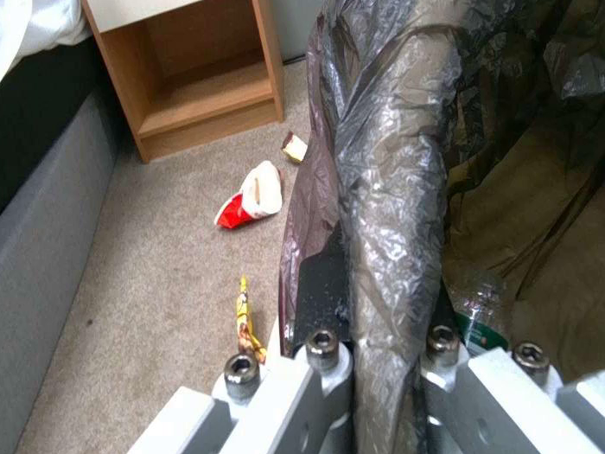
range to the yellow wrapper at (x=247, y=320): 67.0 centimetres
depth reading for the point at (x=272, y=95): 108.1 centimetres
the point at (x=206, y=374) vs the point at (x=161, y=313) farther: the point at (x=161, y=313)
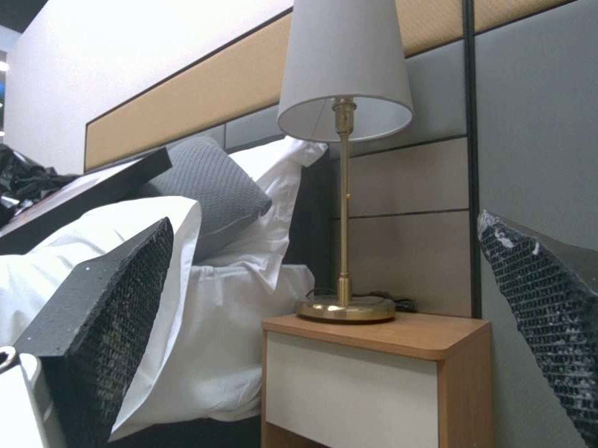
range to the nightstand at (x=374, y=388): 58.7 centimetres
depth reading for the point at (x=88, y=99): 216.1 centimetres
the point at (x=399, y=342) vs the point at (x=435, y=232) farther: the point at (x=435, y=232)
